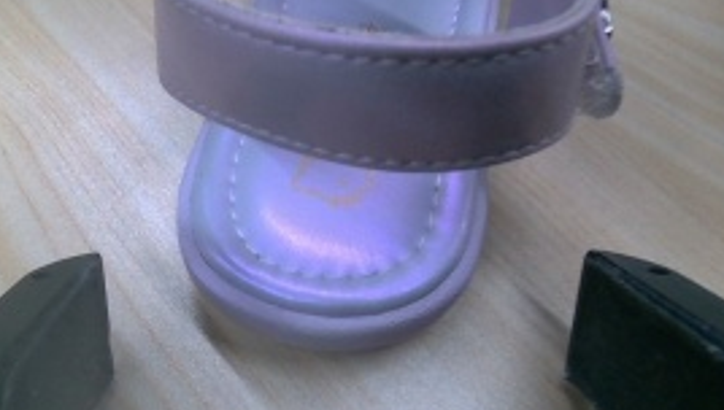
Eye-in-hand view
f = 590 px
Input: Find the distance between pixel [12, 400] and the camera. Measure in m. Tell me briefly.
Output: The distance between the lens and pixel [12, 400] is 0.055 m.
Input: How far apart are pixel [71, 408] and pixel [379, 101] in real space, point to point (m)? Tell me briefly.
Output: The 3D distance between pixel [71, 408] and pixel [379, 101] comes to 0.054 m.
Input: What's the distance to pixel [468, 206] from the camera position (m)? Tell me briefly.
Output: Pixel [468, 206] is at a depth of 0.104 m.
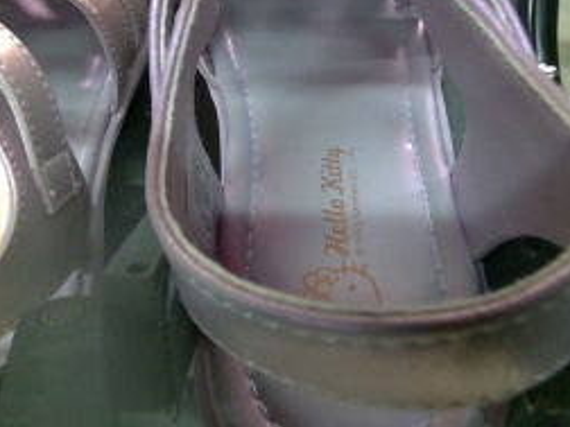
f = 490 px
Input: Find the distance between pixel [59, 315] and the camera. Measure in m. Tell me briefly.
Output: The distance between the lens and pixel [59, 315] is 0.067 m.
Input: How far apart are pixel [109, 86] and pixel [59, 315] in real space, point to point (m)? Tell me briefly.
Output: The 3D distance between pixel [109, 86] and pixel [59, 315] comes to 0.108 m.
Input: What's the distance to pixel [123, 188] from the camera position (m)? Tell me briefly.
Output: Pixel [123, 188] is at a depth of 0.157 m.
